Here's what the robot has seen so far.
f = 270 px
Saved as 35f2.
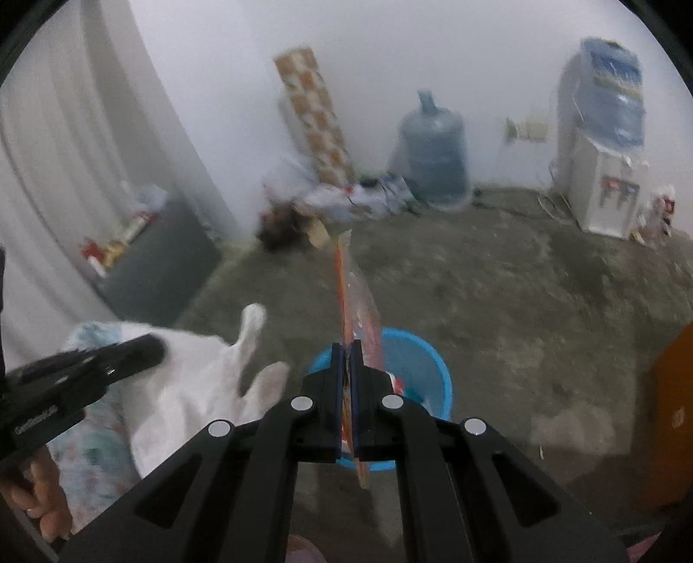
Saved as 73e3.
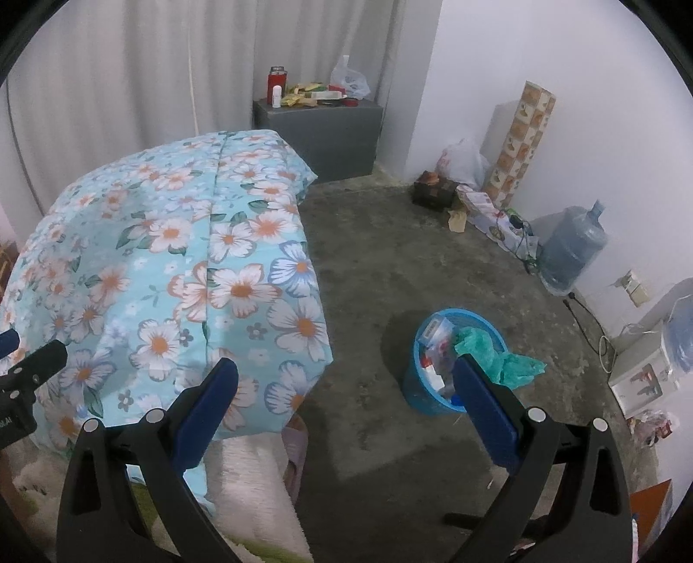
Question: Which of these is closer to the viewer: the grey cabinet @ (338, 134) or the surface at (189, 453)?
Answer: surface at (189, 453)

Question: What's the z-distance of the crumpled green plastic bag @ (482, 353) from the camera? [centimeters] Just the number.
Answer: 44.9

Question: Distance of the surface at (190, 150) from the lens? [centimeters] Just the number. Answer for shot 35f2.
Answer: 90.8

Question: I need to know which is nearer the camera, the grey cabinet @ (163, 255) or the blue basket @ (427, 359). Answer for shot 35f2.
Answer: blue basket

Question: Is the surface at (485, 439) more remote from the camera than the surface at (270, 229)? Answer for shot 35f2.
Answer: no

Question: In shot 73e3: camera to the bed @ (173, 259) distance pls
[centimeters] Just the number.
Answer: 25.1

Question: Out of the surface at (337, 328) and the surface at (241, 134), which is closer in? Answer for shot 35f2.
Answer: surface at (337, 328)

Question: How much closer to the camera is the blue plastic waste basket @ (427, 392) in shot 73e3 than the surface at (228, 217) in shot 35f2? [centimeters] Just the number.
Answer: 66.7

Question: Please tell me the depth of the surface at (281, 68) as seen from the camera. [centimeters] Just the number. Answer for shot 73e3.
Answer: 85.6

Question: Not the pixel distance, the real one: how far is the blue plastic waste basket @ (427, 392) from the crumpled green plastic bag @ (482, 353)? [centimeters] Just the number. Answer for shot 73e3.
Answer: 13.9

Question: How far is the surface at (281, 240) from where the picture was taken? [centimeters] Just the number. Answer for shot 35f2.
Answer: 111.8

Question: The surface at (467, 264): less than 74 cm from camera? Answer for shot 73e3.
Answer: no

